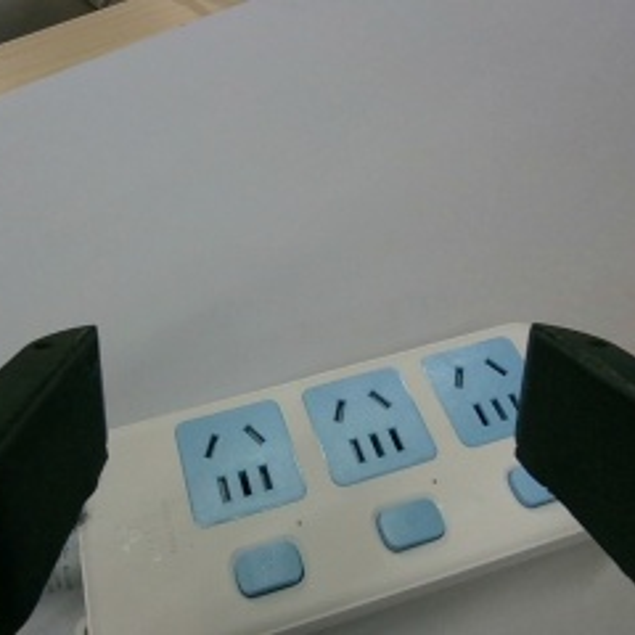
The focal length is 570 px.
What's the range from the camera to the glossy white power strip? A rough figure will do.
Answer: 6 in or so.
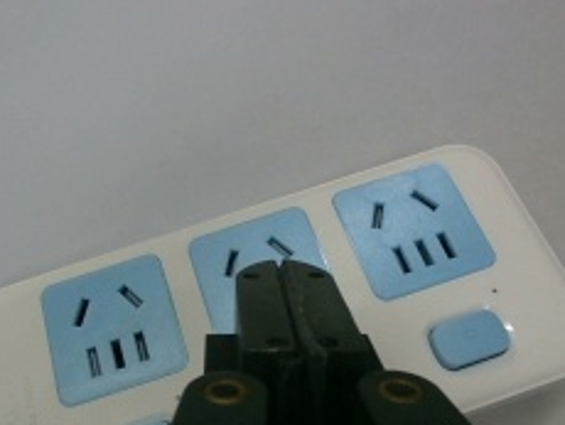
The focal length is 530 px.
What's the range from the camera to the small blue button at (467,337)? A rough figure will do.
Answer: 5 in or so.
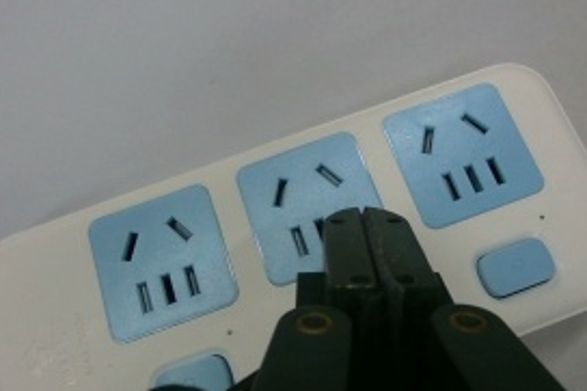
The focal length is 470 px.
What's the range from the camera to the glossy white power strip? A rough figure will do.
Answer: 5 in or so.
